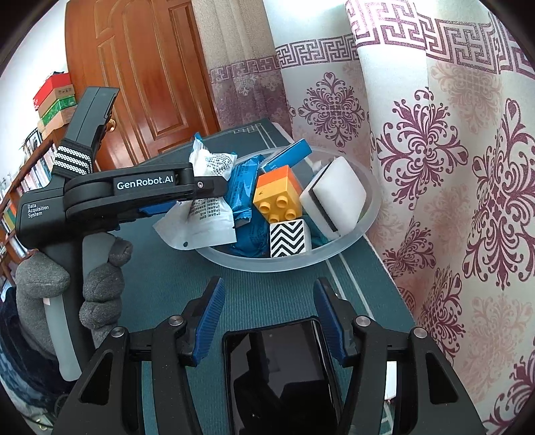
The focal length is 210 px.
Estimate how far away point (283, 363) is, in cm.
11.7
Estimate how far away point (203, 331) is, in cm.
7.6
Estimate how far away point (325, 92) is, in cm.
30.5
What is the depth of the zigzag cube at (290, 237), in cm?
17.0
